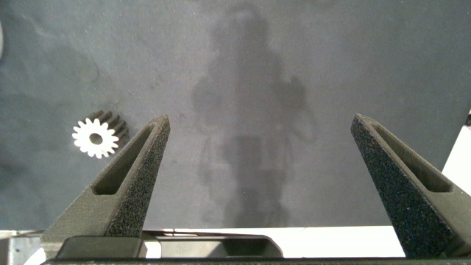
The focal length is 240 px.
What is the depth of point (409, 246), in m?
0.083
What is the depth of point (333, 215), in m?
0.367
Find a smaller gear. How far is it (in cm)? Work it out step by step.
Location: (100, 136)
Edge pixels: (81, 150), (119, 116)
Span in the image = √((119 - 81)² + (150 - 116)²) = 51 px
Actual span ≈ 5.7 cm
Depth = focal length × actual span / span in the image = 240 × 5.7 / 51 = 26.8 cm
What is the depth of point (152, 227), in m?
0.367
